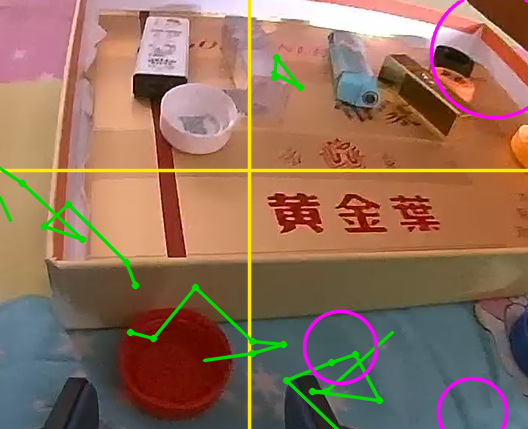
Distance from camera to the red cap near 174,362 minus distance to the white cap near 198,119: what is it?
-65mm.
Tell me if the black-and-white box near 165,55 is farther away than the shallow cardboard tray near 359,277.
Yes.
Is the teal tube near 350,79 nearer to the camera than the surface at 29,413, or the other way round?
The surface at 29,413.
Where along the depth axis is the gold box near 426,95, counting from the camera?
243mm.
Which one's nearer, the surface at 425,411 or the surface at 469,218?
The surface at 425,411.
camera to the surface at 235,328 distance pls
145mm.
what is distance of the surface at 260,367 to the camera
139mm.
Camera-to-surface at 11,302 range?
131mm.
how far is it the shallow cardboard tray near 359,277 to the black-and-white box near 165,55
145mm.
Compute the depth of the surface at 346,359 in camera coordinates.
147mm.
